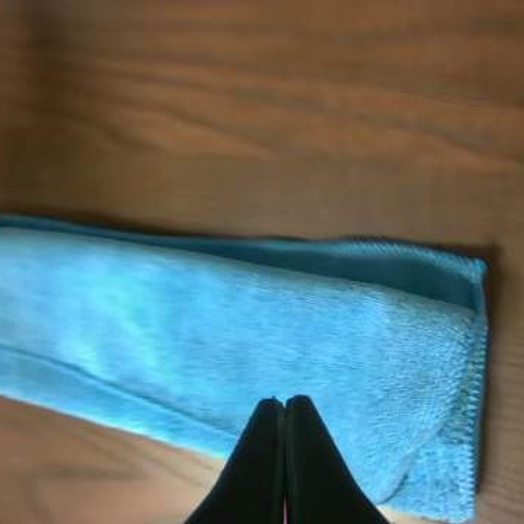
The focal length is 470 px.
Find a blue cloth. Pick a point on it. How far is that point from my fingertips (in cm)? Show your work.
Where the fingertips would meet: at (277, 433), depth ≈ 9.5 cm
Blue cloth: at (139, 332), depth ≈ 24.7 cm
Forward = object depth - fingertip depth = 24.7 - 9.5 = 15.2 cm
Right of the fingertips ≈ -7.2 cm
Down from the fingertips ≈ 0.3 cm
Total distance = sqrt(forward^2 + right^2 + down^2) = sqrt(15.2^2 + (-7.2)^2 + 0.3^2) = 16.8 cm
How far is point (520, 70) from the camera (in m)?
0.18
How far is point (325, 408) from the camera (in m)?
0.20
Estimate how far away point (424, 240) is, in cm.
19.6
